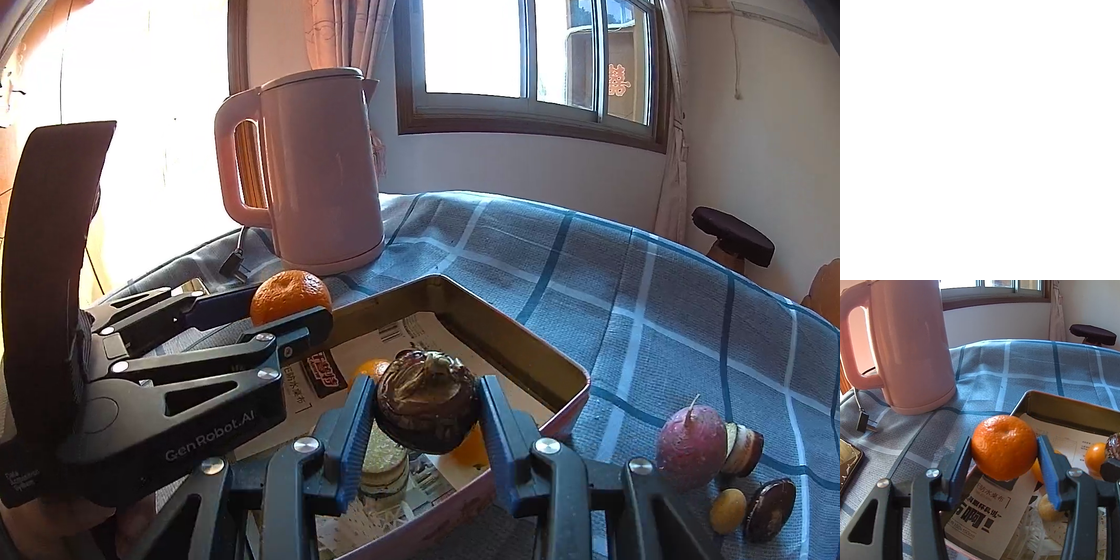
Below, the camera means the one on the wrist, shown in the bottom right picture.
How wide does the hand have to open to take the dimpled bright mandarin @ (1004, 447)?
A grasp on the dimpled bright mandarin @ (1004, 447) requires a jaw opening of about 0.043 metres.
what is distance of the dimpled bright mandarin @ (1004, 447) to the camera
In camera coordinates, the dimpled bright mandarin @ (1004, 447) has a depth of 0.100 metres.
